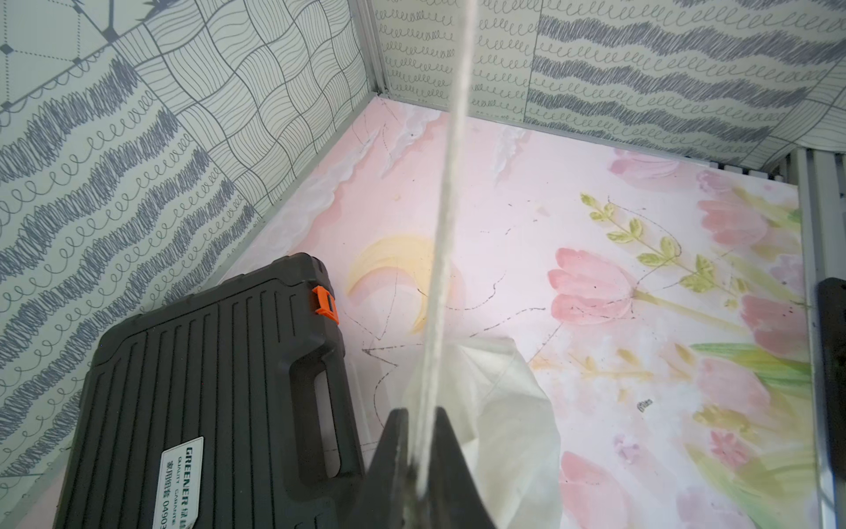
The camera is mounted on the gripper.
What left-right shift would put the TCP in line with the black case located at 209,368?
Left 8.7 in.
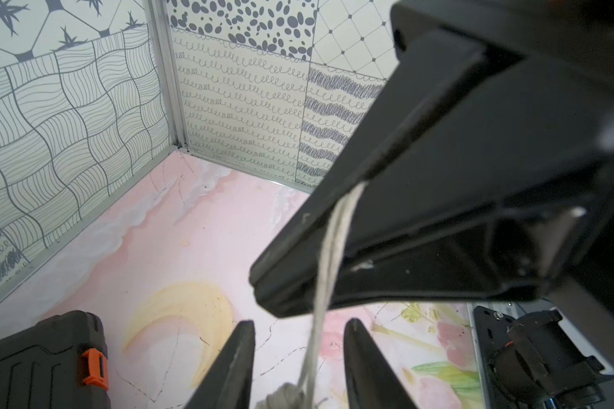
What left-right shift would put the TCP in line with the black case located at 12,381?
Left 11.6 in.
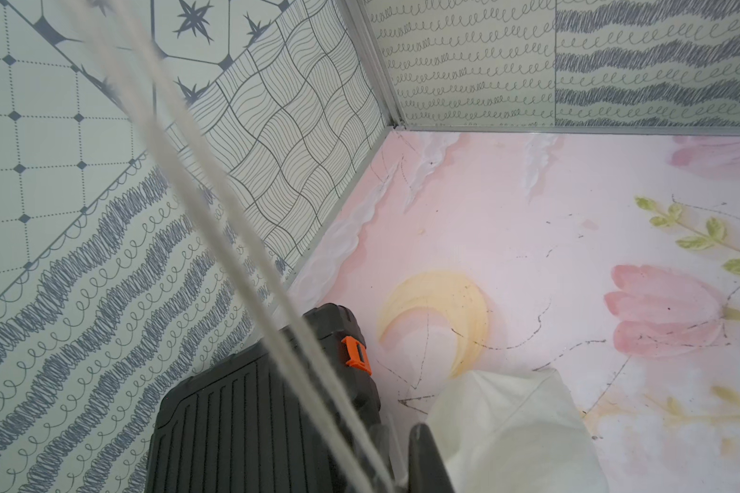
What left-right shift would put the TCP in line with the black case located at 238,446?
Left 6.7 in.
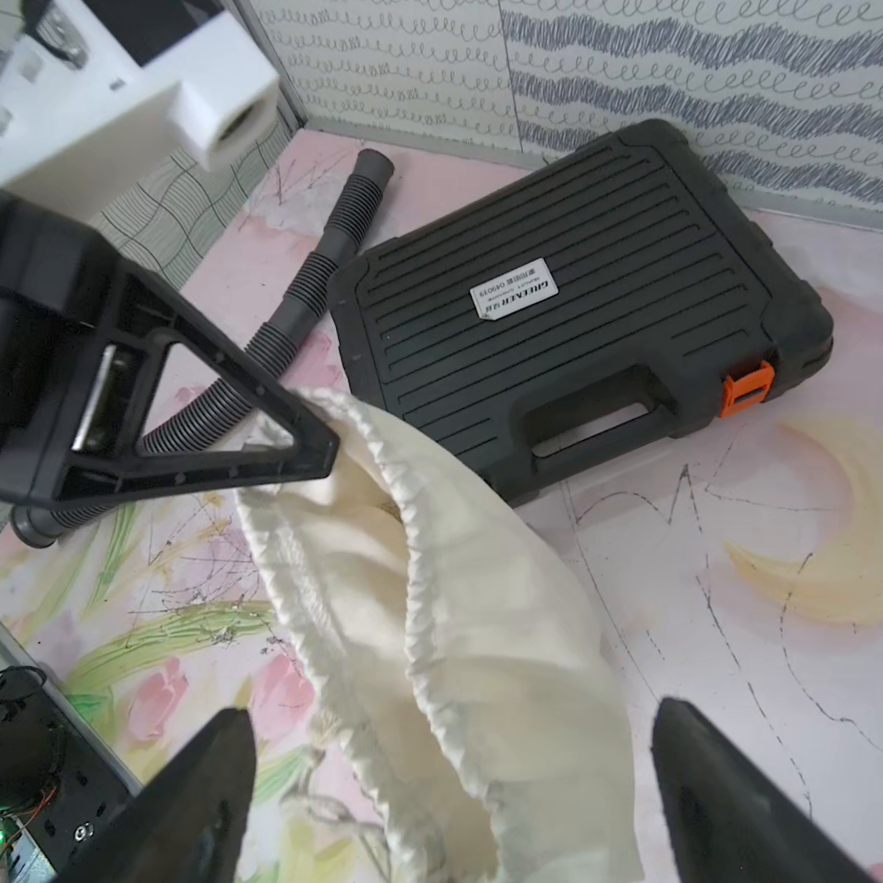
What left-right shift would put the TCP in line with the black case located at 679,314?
Right 6.9 in.
